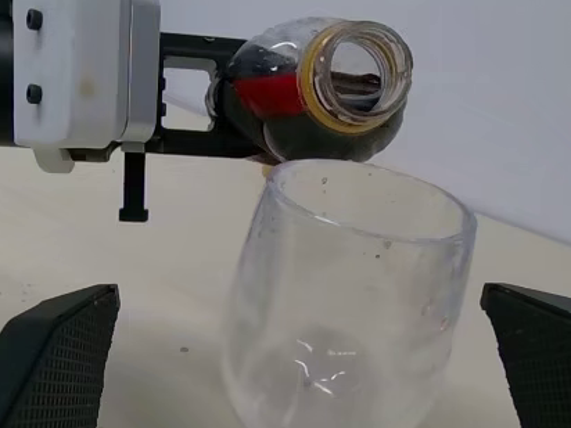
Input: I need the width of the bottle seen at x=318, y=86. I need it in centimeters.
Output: Close to 4.3cm.
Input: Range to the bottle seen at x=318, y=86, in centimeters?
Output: It's roughly 15.8cm from the lens.
